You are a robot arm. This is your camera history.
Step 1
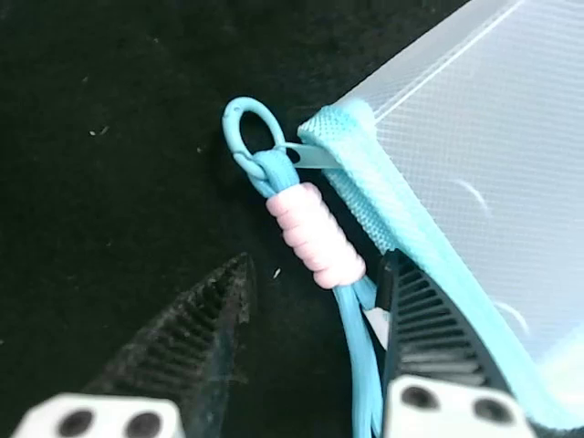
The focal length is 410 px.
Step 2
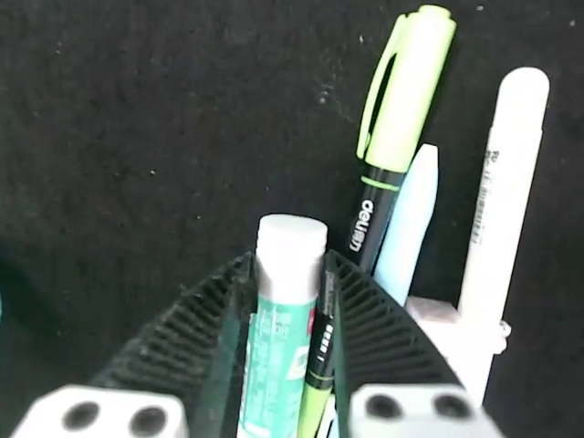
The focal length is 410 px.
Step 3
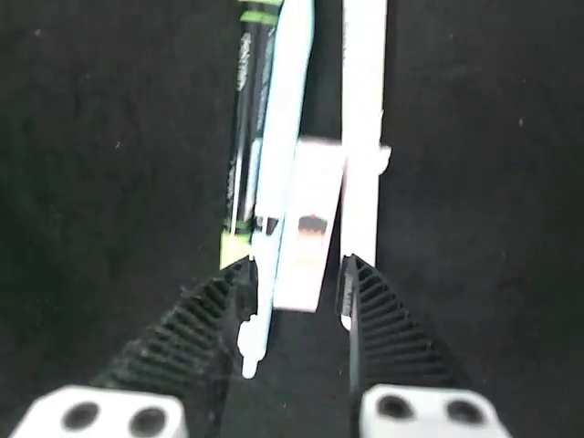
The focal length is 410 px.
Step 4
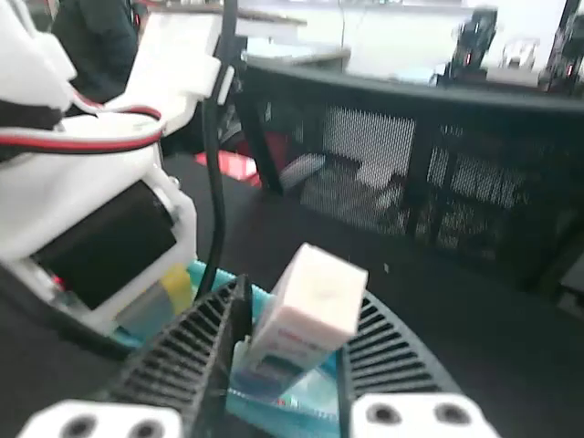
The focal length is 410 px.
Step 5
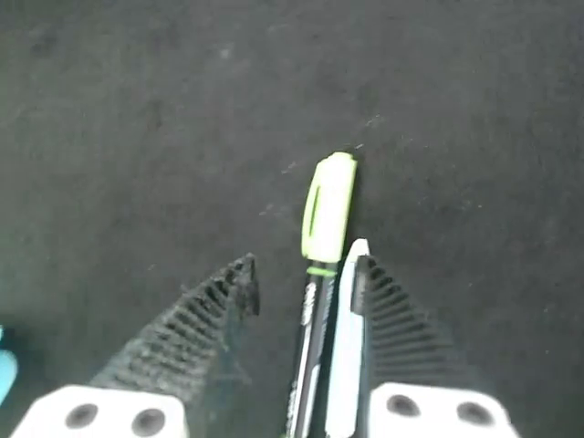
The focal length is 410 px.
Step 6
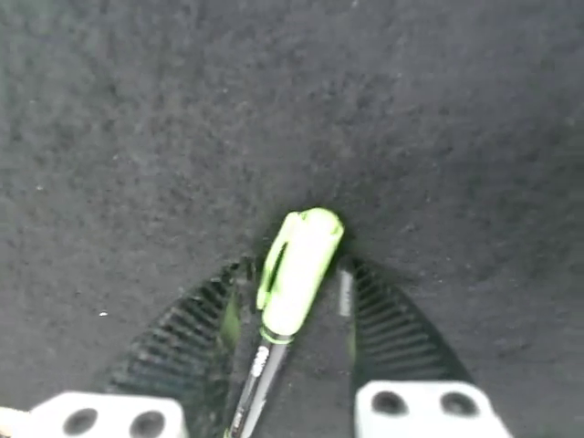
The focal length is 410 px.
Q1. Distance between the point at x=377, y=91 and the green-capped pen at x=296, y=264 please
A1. 5.4 centimetres

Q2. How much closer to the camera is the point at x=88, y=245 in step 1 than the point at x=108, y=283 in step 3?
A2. 5.1 centimetres

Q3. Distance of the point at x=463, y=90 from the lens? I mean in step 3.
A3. 13.9 centimetres

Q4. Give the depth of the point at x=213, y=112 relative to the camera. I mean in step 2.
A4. 12.8 centimetres

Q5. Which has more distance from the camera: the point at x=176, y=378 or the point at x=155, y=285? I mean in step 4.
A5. the point at x=155, y=285

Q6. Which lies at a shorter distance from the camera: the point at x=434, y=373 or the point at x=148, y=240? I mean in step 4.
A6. the point at x=434, y=373

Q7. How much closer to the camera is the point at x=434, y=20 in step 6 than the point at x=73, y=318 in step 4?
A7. 3.6 centimetres

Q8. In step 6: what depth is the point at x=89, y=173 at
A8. 11.5 centimetres

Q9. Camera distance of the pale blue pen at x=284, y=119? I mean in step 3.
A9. 14.1 centimetres

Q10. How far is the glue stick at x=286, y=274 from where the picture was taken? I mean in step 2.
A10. 12.1 centimetres

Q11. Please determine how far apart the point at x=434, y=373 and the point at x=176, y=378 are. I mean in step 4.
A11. 5.3 centimetres

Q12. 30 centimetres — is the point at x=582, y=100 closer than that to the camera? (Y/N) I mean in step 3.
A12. Y

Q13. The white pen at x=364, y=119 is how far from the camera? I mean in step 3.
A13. 14.1 centimetres

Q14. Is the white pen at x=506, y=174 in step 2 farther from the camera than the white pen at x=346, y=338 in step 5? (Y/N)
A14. N

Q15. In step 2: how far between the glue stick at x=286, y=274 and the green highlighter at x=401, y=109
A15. 5.7 centimetres

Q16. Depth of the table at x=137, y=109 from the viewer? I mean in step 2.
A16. 13.0 centimetres

